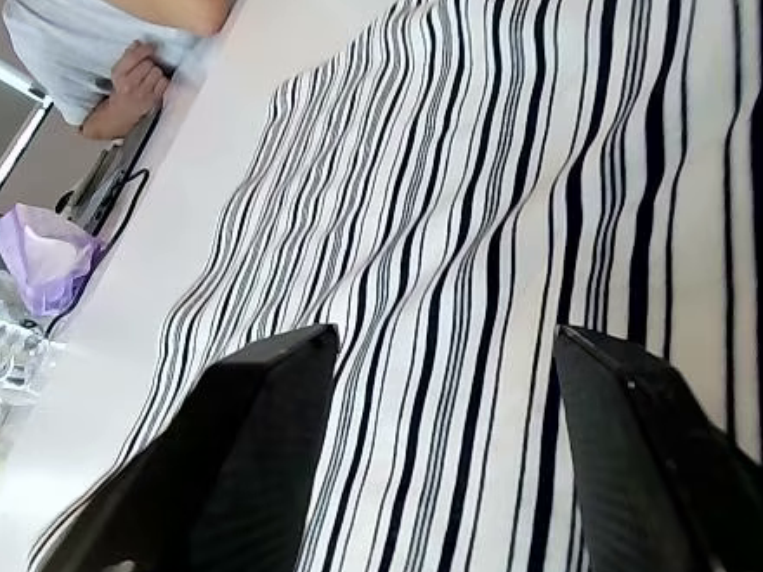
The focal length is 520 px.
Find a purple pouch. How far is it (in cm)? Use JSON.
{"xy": [47, 252], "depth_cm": 57.5}
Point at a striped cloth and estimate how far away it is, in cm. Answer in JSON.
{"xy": [687, 113], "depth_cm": 13.6}
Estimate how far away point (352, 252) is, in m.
0.24
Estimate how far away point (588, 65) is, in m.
0.17
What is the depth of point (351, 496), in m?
0.16
